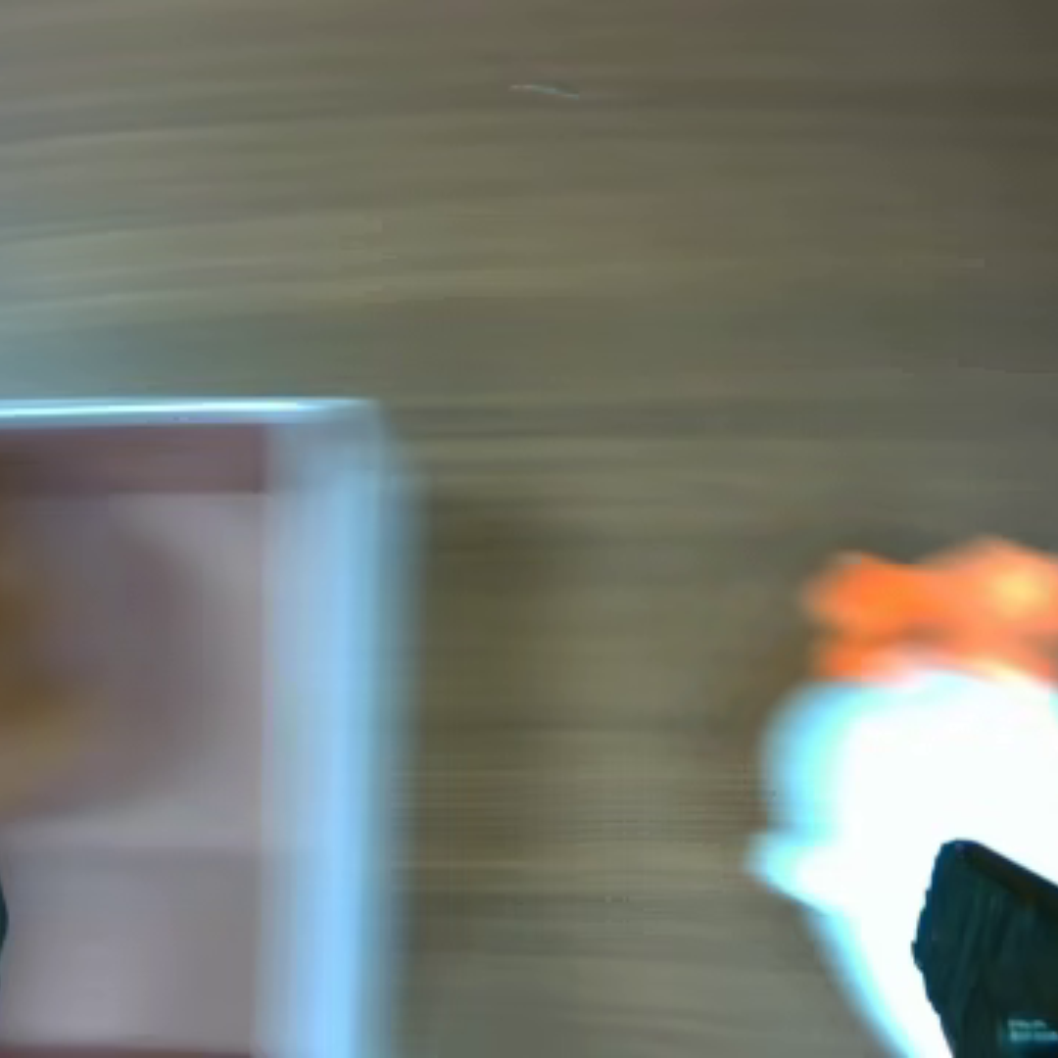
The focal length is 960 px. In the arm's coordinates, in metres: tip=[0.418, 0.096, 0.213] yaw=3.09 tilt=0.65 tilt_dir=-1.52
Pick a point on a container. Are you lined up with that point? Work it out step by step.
Container: at (213, 509)
Going straight down, the gripper lands at: (529, 778)
Error right in the image ≈ -0.113 m
Error up in the image ≈ 0.092 m
Image right, in the arm's axes = (cos(yaw), sin(yaw)) = (cos(3.09), sin(3.09)) = (-0.999, 0.052)
Image up, in the arm's axes = (-sin(yaw), cos(yaw)) = (-0.052, -0.999)
Move = error right · image right + error up · image up = -0.113 · (-0.999, 0.052) + 0.092 · (-0.052, -0.999) = (0.108, -0.098) m
New position = tip + move = (0.418, 0.096) + (0.108, -0.098) = (0.526, -0.002) m
Distance to move = √(0.108² + (-0.098)²) = 0.146 m
Lined up (within 0.02 m)? 0.146 ≥ 0.02, so no
